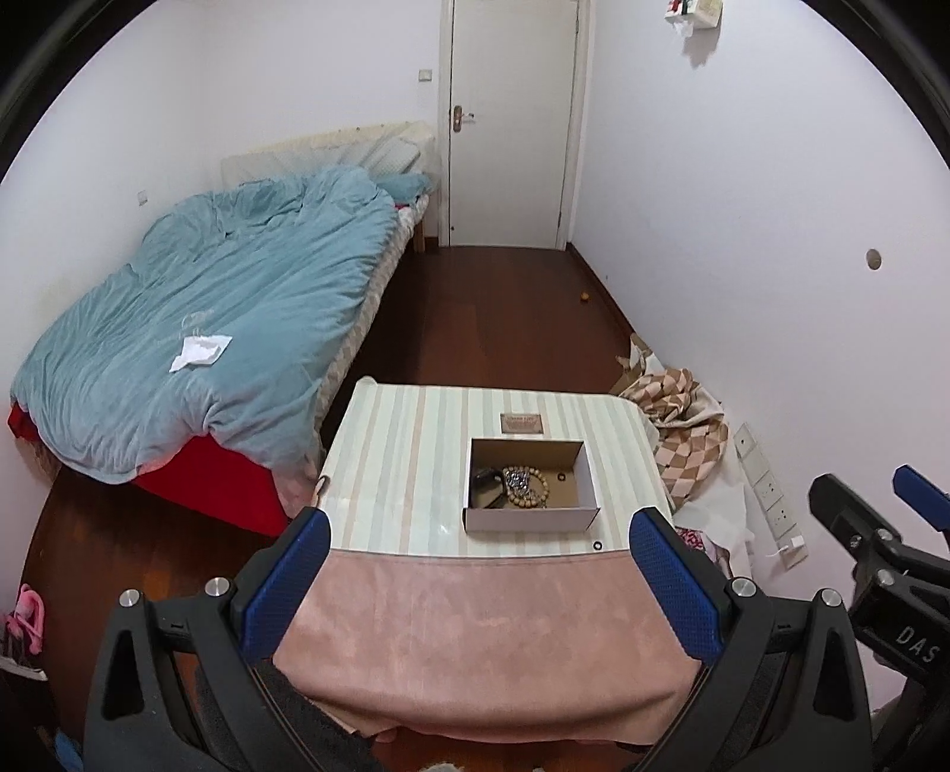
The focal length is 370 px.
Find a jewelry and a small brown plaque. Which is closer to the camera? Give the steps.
Jewelry: pixel (519, 489), depth ≈ 54.9 cm
Small brown plaque: pixel (512, 421), depth ≈ 65.7 cm
Depths: 54.9 < 65.7
Answer: jewelry
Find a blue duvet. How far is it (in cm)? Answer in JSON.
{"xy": [268, 263], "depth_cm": 89.3}
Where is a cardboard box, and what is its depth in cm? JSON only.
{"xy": [480, 518], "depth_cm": 46.9}
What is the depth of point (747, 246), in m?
0.767
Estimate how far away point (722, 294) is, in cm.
92.7
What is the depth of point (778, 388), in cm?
71.7
